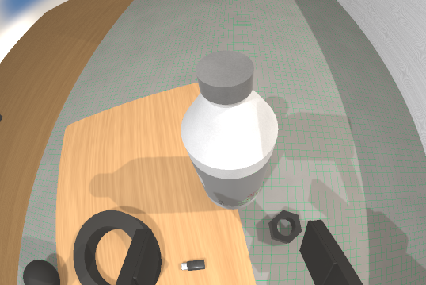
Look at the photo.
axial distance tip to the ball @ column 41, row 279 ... 3.4 cm
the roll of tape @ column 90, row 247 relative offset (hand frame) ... left by 16.1 cm, down by 10.8 cm, forward by 9.0 cm
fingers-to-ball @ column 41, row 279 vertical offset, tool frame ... down by 12.6 cm
